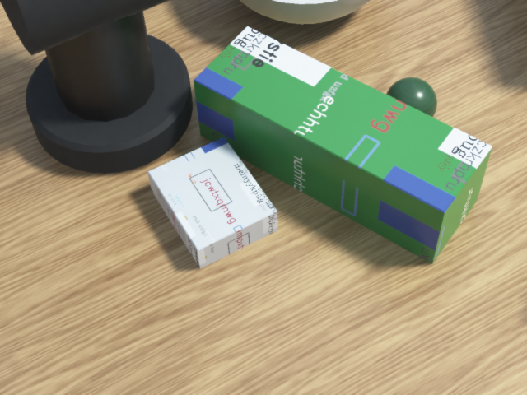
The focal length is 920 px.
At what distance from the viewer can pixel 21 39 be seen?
2.176 feet

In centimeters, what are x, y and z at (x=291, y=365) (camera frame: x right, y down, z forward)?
(2.0, 11.8, 64.6)

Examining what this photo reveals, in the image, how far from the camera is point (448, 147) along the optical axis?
0.67m

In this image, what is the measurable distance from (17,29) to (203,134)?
177mm

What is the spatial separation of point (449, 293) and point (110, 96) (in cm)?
29.6

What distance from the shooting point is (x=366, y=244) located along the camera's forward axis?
70.2cm

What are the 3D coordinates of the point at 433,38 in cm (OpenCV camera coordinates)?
(15.2, -14.3, 82.6)

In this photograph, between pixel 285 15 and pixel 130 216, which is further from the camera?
pixel 285 15

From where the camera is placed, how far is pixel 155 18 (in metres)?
0.85

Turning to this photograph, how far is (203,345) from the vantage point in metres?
0.66

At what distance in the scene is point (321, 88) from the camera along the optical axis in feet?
2.30

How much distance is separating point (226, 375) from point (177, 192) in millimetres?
146

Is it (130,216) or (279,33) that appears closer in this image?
(130,216)

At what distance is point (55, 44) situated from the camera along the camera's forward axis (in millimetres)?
644

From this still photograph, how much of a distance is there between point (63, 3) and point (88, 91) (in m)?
0.11

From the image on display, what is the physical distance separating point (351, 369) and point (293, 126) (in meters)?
0.18

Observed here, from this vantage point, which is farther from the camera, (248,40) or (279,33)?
(279,33)

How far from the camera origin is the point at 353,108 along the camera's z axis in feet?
2.26

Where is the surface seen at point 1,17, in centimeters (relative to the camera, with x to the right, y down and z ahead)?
(-24.3, -16.7, 85.6)

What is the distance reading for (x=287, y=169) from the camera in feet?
2.36

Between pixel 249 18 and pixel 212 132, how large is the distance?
0.15 metres
